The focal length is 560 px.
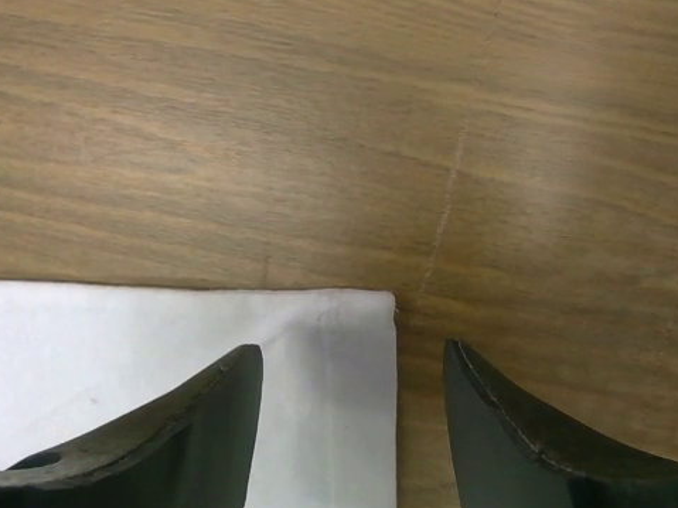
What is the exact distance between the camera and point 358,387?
0.551 ft

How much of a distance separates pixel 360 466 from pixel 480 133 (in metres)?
0.106

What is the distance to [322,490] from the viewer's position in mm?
174

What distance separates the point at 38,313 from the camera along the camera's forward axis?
18.3 centimetres

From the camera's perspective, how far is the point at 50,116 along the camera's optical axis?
0.175 meters

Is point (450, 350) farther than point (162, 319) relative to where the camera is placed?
No

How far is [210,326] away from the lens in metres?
0.174

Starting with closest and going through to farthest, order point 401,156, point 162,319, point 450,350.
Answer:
point 450,350 < point 401,156 < point 162,319

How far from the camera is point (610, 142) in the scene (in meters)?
0.145

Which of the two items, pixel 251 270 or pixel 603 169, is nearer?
pixel 603 169

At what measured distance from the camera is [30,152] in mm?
178

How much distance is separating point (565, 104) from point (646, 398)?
0.086 m

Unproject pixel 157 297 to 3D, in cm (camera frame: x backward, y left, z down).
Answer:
(-17.7, 5.6, 1.4)

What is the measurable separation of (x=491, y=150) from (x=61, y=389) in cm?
15.3

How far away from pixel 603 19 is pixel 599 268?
0.065 metres

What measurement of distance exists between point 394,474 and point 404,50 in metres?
0.125

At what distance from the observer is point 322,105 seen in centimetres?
15.9

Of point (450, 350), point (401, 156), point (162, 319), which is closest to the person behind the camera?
point (450, 350)

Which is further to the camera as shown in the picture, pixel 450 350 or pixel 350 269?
pixel 350 269

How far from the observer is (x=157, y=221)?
0.568 ft

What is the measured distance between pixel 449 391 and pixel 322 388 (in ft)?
0.154

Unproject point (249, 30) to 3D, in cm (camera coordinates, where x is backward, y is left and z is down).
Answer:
(-16.0, 2.5, -6.2)

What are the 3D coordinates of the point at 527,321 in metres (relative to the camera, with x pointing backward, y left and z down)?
(-0.156, -0.054, 0.019)
